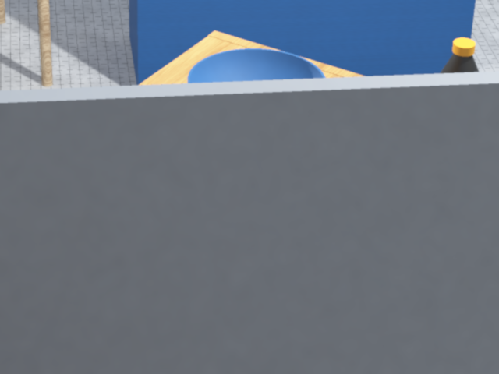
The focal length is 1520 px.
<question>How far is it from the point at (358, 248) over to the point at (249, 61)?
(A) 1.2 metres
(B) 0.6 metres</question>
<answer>B</answer>
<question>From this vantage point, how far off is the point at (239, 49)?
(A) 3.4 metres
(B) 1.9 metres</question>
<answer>B</answer>
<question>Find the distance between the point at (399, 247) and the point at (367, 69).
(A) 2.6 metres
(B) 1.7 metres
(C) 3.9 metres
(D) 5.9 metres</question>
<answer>A</answer>
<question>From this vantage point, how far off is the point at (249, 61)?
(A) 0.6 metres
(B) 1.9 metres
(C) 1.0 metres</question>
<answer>B</answer>
